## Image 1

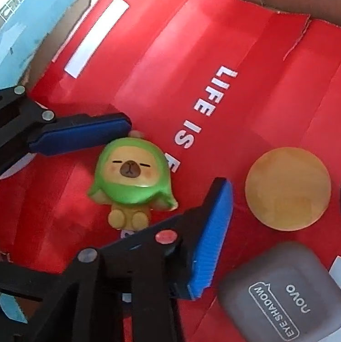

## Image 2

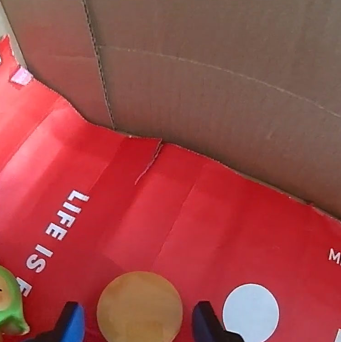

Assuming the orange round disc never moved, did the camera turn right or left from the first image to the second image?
right

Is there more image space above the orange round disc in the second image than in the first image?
yes

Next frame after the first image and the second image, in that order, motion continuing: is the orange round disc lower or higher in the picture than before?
lower

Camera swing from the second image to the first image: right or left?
left

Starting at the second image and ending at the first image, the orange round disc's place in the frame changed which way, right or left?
right

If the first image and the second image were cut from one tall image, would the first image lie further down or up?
down

